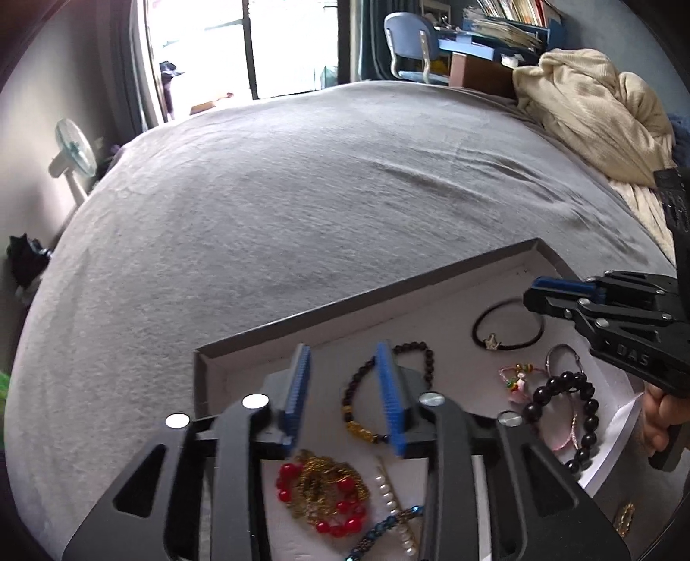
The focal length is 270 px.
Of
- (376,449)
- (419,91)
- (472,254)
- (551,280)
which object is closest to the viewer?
(376,449)

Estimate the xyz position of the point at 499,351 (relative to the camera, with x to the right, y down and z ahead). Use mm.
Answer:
(115, 49, 170)

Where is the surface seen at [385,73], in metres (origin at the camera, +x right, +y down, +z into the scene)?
(0.314, -1.642, 1.559)

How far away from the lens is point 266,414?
0.076m

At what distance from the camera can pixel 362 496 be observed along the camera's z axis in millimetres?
108

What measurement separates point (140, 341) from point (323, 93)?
0.793 meters

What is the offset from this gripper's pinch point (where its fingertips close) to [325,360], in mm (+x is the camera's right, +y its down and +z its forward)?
(-13, 14, 36)

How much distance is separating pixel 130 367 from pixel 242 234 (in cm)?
16.4

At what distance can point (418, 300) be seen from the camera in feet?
0.600

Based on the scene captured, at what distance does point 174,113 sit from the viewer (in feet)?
5.661

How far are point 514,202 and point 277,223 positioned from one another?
30.5 cm

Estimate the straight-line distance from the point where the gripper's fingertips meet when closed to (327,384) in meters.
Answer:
0.038

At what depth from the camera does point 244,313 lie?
7.47 inches

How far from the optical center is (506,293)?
0.202 metres

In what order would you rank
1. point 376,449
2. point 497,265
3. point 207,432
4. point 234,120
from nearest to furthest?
point 207,432
point 376,449
point 497,265
point 234,120

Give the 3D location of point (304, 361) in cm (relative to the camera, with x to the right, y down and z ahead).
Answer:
(-1.6, 3.1, 10.4)

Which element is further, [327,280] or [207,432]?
[327,280]

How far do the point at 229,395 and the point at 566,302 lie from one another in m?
0.223

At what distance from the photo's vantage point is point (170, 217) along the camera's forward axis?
0.268m

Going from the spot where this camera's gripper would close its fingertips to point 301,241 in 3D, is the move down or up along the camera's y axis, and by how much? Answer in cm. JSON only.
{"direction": "up", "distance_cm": 7.5}

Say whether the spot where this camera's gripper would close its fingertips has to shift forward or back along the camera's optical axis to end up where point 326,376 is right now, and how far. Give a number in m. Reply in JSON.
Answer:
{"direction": "forward", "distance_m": 0.029}

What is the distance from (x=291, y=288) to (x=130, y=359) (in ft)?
0.491

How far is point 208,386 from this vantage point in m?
0.129

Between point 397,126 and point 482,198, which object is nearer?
point 482,198

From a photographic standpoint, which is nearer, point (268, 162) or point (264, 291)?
point (264, 291)

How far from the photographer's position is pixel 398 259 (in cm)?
22.9

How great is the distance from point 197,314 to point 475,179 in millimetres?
378
